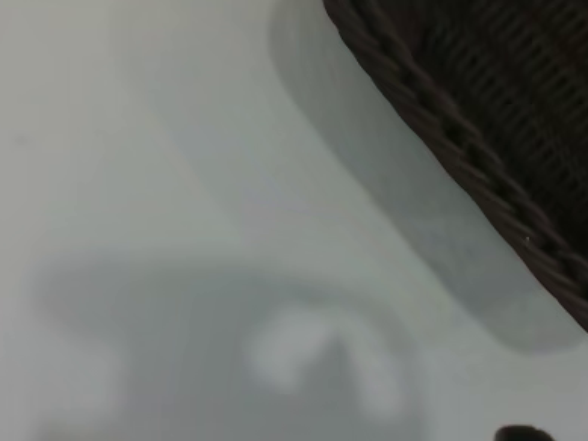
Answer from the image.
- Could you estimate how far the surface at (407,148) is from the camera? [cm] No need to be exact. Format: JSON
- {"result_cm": 41}
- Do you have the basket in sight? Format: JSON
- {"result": true}
